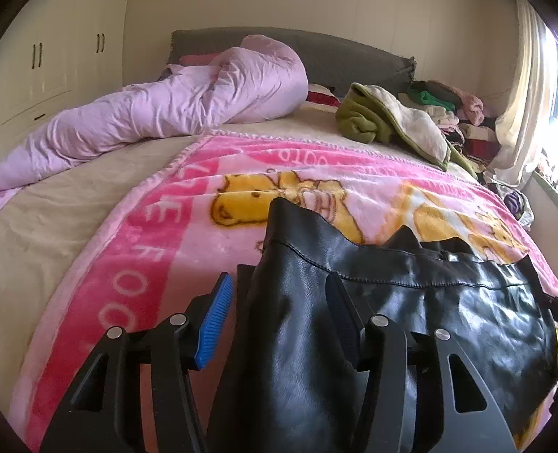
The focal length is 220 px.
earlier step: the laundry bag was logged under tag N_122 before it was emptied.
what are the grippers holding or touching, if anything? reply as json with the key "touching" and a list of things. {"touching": ["black garment"]}
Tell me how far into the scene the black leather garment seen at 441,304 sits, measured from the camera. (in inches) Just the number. 5.6
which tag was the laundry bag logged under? tag N_122
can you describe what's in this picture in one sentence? a shiny black garment lies on a bed with a pink cartoon blanket, with a rolled lilac duvet, a dark headboard and piles of clothes behind it, and black gripper fingers in the foreground.
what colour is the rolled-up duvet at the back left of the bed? light purple
